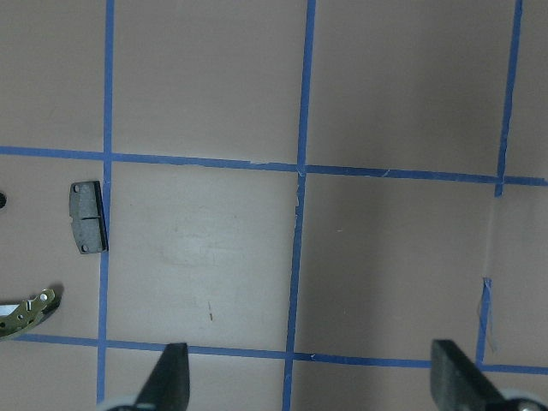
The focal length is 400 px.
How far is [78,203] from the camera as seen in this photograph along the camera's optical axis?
486 millimetres

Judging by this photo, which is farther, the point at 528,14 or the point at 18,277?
the point at 18,277

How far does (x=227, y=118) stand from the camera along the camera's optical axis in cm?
48.2

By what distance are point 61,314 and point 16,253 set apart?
0.314ft

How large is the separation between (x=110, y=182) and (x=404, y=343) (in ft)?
1.38

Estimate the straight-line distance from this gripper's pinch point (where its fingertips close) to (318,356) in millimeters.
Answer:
370

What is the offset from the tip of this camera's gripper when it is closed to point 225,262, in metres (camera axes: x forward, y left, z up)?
(0.337, 0.076, -0.012)

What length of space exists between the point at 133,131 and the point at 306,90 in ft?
0.71

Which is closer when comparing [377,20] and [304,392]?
[377,20]

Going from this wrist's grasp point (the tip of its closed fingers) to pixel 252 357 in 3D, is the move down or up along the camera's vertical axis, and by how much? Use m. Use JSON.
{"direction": "down", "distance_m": 0.134}

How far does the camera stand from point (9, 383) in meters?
0.52

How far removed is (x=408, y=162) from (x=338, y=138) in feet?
0.29

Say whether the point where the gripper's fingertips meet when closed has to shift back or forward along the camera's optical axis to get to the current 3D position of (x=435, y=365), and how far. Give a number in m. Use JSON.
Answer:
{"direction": "back", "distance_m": 0.020}

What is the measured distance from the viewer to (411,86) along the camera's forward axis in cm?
47.5

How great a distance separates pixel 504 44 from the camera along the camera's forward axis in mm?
469

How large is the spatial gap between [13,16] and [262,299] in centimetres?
45.9

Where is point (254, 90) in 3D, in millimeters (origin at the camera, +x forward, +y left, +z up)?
(478, 26, 141)

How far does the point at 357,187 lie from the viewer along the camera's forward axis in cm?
48.6

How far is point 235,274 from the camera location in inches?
19.61

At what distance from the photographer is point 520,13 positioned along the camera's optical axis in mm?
465

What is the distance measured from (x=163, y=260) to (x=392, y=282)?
28.8 centimetres

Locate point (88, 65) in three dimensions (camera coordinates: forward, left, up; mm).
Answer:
(479, 227, 171)

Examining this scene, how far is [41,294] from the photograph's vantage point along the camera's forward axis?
1.586 ft

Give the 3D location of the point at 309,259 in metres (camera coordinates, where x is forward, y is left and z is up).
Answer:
(0.495, -0.041, -0.065)
